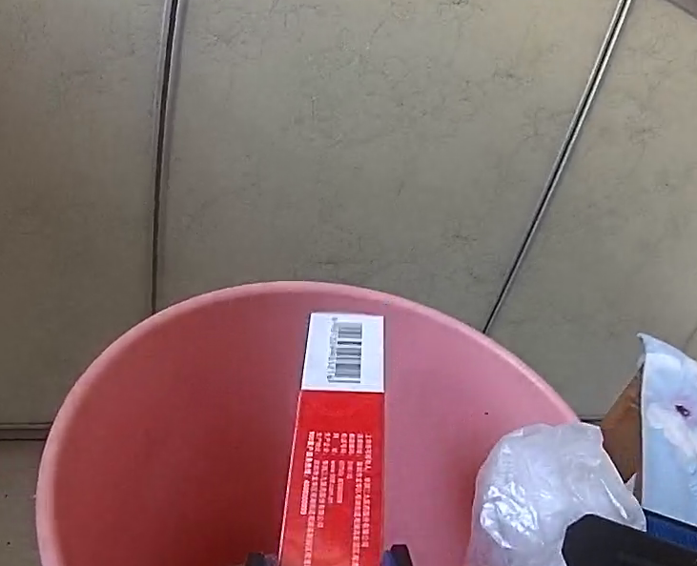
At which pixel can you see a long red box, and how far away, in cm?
(335, 497), 12.8 centimeters

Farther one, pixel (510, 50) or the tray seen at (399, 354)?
Not in the image

